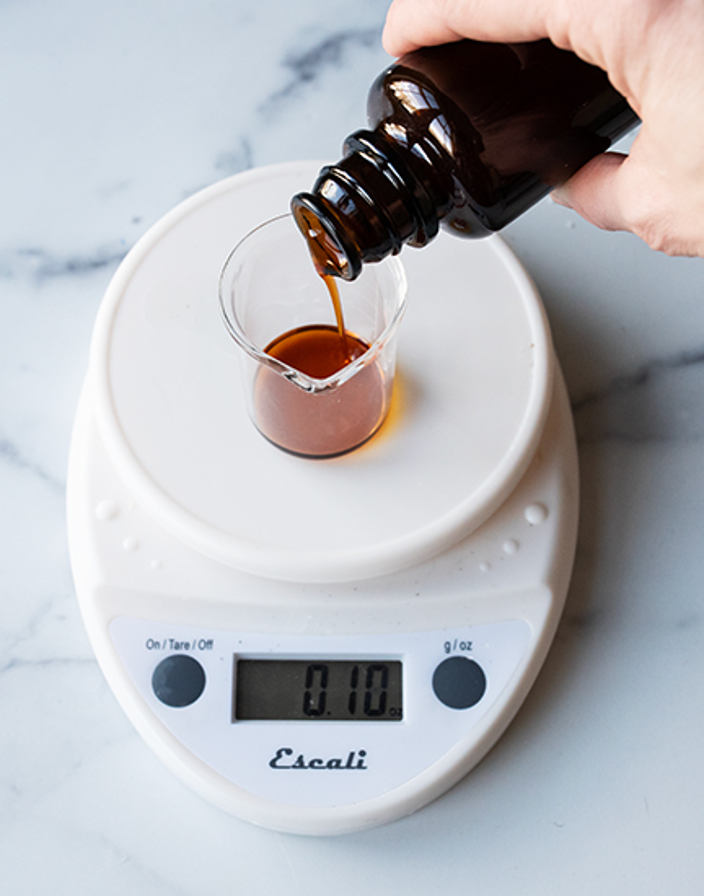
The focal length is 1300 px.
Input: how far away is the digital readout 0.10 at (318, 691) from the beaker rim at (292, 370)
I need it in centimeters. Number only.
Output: 9
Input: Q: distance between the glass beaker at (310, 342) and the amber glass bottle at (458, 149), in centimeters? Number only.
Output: 10
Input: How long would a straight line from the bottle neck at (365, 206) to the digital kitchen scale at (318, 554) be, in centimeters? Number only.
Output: 10
